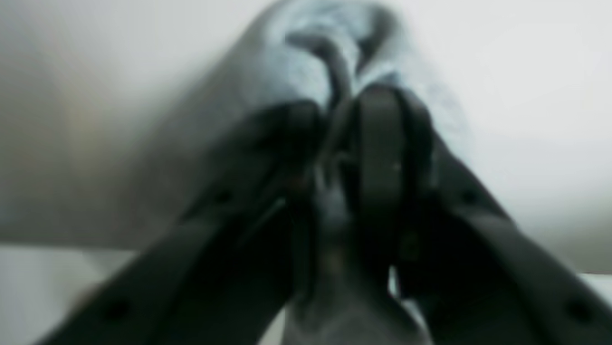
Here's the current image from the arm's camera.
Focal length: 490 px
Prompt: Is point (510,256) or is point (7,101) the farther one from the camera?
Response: point (7,101)

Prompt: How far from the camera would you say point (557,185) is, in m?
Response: about 0.589m

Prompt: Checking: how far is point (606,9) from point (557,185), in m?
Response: about 0.222m

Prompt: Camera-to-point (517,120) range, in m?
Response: about 0.539m

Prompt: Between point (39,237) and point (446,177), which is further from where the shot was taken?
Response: point (39,237)

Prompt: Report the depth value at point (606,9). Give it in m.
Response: about 0.460m

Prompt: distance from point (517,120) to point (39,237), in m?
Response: about 0.605m

